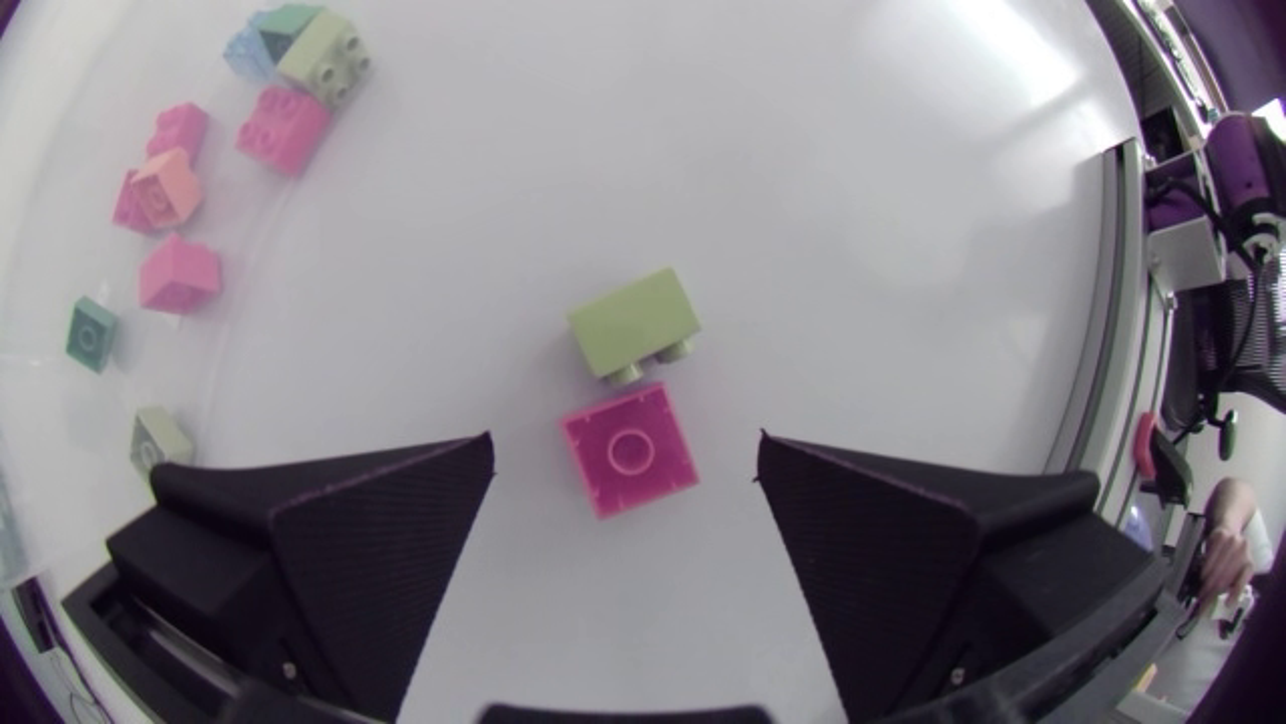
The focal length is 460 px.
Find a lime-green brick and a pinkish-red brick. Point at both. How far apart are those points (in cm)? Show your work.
Lime-green brick: at (633, 324), depth ≈ 11.9 cm
Pinkish-red brick: at (627, 451), depth ≈ 12.8 cm
Difference across the image ≈ 3.6 cm
Depth difference = 12.8 - 11.9 = 0.9 cm
Total distance = √(difference across the image² + depth difference²) = √(3.6² + 0.9²) = 3.7 cm
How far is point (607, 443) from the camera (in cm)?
12.8
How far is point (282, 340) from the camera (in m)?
0.143
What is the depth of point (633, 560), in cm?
14.3
